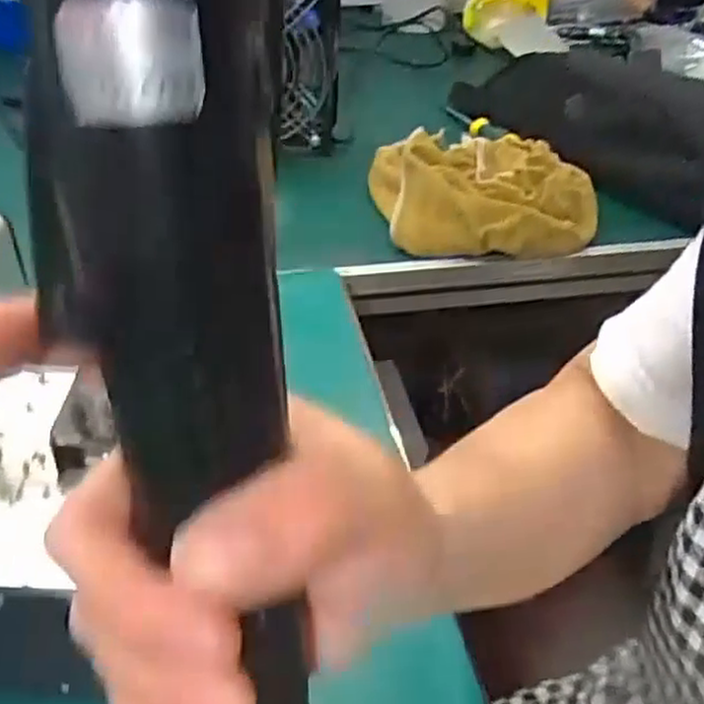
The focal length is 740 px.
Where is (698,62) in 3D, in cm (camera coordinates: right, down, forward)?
(34.7, -29.0, 74.2)

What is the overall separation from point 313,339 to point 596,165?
27.1 centimetres

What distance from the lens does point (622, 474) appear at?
0.323 m

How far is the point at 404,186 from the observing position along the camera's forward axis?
53.8cm

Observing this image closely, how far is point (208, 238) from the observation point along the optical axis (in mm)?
150

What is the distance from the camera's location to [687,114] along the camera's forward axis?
0.583 metres

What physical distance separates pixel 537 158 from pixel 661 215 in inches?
4.69

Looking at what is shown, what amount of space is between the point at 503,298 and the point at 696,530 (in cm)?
33.0

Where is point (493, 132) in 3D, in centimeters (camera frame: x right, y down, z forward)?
(12.6, -19.5, 66.0)

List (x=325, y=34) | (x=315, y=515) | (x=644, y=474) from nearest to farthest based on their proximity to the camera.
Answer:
(x=315, y=515)
(x=644, y=474)
(x=325, y=34)

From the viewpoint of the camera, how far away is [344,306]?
526mm

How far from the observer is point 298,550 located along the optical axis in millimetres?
137

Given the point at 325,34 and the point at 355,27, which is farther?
the point at 355,27

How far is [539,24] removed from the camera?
34.91 inches

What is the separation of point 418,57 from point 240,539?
0.781 meters

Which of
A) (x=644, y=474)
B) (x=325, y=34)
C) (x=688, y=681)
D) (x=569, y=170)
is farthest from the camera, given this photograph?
(x=325, y=34)

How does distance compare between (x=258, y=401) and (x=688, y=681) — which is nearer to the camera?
(x=258, y=401)

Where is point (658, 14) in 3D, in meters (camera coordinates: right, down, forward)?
(0.401, -0.443, 0.971)

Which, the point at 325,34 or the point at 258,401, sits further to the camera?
the point at 325,34

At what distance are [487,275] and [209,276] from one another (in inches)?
16.63

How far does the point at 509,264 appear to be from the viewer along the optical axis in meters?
0.546

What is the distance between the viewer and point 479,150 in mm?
553

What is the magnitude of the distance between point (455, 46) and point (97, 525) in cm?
83.7
